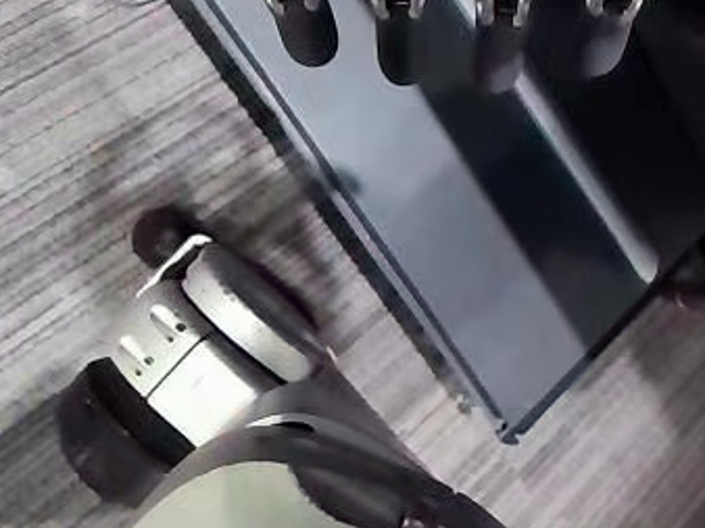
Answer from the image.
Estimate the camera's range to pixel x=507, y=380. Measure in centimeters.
Roughly 54.0 cm
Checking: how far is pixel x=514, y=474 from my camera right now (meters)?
Roughly 0.713 m
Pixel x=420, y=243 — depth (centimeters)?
Roughly 51.9 cm
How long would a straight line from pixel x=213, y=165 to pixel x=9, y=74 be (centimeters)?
Roughly 17.1 cm
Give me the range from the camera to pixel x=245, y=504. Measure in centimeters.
Roughly 16.4 cm
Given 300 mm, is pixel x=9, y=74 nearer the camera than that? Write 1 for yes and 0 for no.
0
